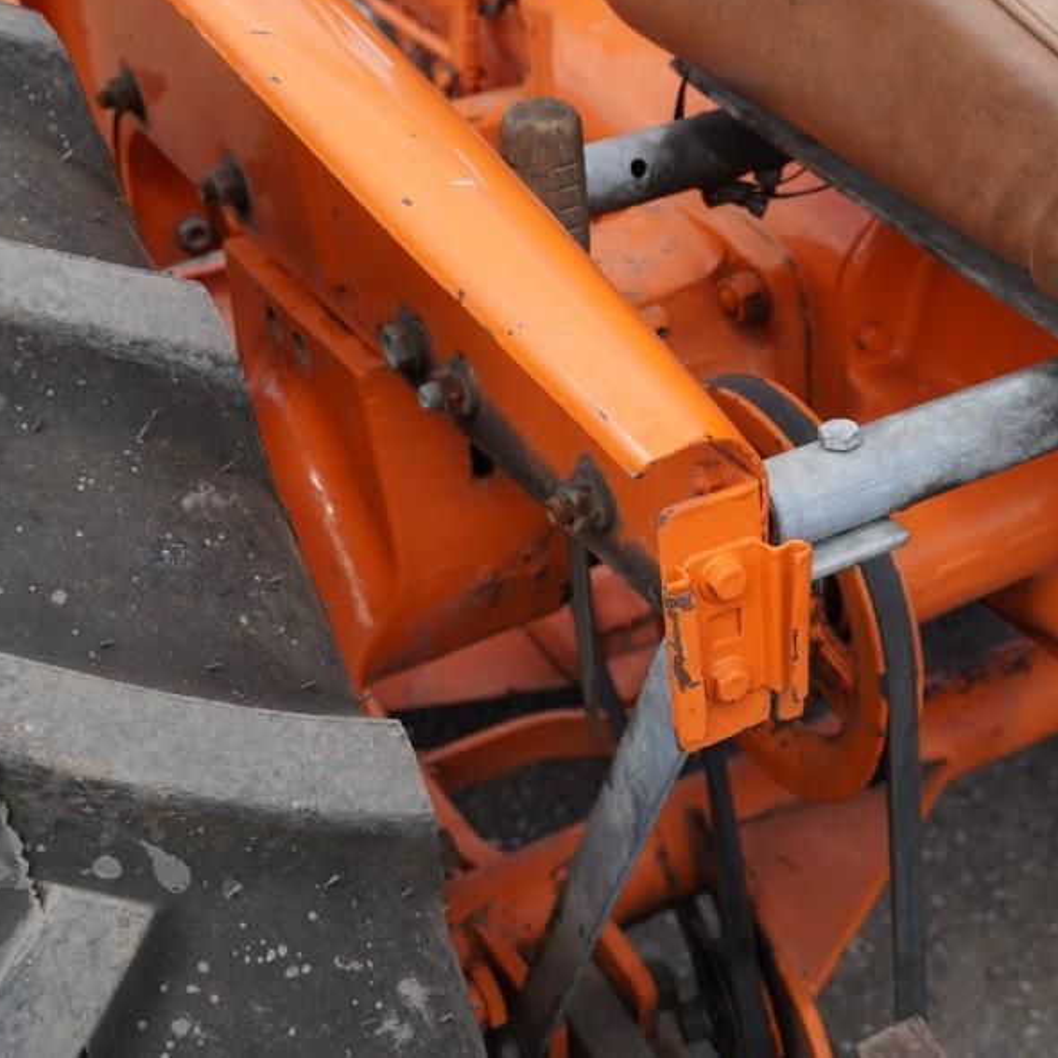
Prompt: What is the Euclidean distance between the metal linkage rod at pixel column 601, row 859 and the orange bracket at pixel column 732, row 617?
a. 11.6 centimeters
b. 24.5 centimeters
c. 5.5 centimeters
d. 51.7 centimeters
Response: b

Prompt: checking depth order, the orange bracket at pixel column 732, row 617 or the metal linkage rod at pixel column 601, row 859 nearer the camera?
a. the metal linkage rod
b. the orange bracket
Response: b

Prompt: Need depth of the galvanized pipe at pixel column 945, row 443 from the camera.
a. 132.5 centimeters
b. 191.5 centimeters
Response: a

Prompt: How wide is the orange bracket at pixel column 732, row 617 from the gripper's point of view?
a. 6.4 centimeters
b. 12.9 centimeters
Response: a

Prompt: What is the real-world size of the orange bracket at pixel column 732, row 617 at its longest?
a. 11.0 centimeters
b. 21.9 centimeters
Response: a

